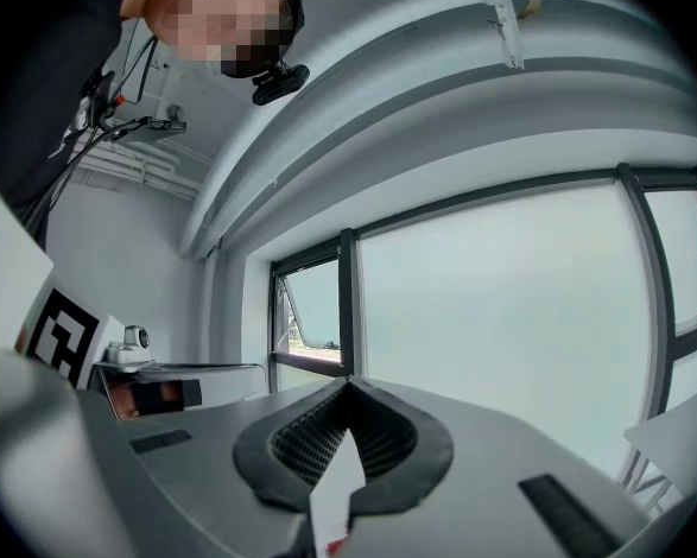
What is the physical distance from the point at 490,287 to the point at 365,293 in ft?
2.114

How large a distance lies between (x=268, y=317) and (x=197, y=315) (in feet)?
3.590

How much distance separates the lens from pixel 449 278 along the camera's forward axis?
0.777 meters

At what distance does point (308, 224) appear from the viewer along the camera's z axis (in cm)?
99.6

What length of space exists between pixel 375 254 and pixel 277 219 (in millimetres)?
700

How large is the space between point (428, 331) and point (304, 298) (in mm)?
1043

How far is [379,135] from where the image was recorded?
0.681 metres

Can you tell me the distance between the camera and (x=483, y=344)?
0.639 metres

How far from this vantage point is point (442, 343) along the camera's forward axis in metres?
0.748

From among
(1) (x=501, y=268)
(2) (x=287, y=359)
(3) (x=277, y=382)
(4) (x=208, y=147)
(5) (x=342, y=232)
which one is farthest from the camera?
(4) (x=208, y=147)

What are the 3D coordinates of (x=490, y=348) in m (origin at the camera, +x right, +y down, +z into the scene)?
(0.611, 0.290, 0.618)

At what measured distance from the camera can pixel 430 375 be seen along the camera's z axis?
750 millimetres

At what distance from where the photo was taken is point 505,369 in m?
0.562

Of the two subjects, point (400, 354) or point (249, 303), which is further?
point (249, 303)

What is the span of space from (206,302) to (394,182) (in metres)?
1.959

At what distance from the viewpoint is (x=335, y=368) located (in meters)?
0.987

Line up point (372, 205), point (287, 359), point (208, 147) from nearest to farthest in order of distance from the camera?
point (372, 205) < point (287, 359) < point (208, 147)

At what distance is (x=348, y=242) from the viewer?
1063mm

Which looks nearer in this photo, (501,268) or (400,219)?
(501,268)

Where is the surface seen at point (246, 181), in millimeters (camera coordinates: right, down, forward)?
(-558, -545, 849)

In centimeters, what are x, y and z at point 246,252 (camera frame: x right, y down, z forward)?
(-86.9, -23.5, 140.8)

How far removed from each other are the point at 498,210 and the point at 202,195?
1637mm

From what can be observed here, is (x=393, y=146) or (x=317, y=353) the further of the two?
(x=317, y=353)
